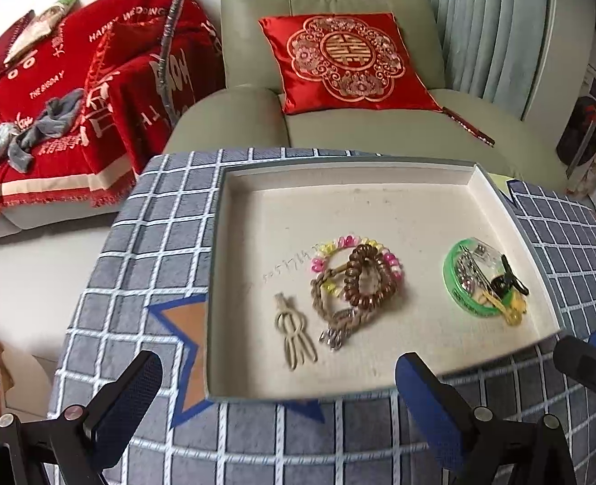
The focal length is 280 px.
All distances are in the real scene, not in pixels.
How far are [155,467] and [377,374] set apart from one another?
174 millimetres

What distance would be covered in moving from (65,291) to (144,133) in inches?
29.55

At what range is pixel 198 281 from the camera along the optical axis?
8.81 inches

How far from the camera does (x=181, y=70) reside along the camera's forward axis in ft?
2.621

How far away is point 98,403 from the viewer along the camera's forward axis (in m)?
0.057

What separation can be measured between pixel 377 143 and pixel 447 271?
1.249 ft

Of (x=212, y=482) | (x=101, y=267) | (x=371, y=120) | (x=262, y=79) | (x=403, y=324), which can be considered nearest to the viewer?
(x=212, y=482)

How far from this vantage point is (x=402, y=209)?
0.269 metres

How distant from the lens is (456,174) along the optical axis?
0.943ft

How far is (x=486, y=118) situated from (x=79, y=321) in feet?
3.075

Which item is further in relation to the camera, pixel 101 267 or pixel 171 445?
pixel 101 267

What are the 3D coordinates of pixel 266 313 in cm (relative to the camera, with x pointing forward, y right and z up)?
(20.2, -2.4, -5.2)

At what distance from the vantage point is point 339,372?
0.573 ft

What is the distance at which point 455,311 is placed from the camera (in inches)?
7.83

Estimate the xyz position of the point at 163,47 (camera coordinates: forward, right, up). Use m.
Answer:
(0.438, -0.270, 0.428)

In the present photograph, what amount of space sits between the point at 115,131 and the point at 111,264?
0.561 metres

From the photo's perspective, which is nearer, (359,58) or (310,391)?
(310,391)

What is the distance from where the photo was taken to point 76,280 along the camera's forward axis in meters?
0.860

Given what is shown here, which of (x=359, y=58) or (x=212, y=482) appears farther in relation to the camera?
(x=359, y=58)

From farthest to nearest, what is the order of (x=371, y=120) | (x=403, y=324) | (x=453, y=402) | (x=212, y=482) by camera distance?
(x=371, y=120)
(x=403, y=324)
(x=212, y=482)
(x=453, y=402)

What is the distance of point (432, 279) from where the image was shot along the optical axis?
8.57 inches

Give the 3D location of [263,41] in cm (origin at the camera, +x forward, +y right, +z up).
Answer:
(69.7, -9.1, 62.4)

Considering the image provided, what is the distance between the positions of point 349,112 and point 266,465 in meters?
0.670
